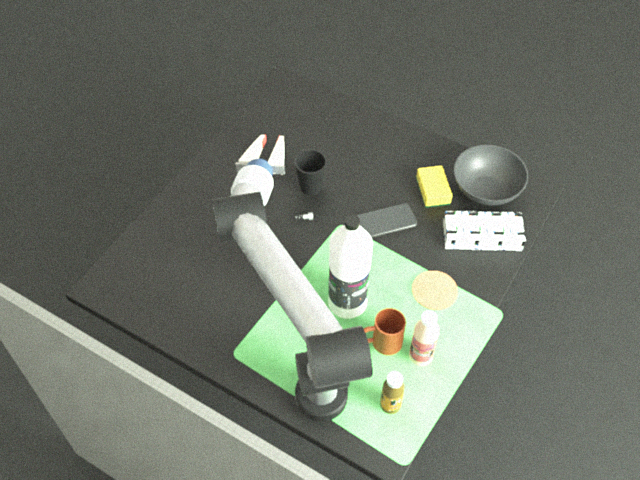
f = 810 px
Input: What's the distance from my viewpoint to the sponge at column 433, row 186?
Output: 200cm.
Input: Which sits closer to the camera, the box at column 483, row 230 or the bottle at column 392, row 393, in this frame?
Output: The bottle.
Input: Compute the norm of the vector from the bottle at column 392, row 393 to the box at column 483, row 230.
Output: 51cm.
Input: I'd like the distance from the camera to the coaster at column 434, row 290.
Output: 186cm.
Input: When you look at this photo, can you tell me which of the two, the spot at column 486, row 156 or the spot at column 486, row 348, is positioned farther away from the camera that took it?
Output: The spot at column 486, row 348.
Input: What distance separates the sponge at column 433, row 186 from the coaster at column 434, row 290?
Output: 28cm.
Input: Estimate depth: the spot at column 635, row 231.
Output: 274cm.
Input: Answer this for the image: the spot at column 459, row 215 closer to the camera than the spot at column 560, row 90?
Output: Yes.
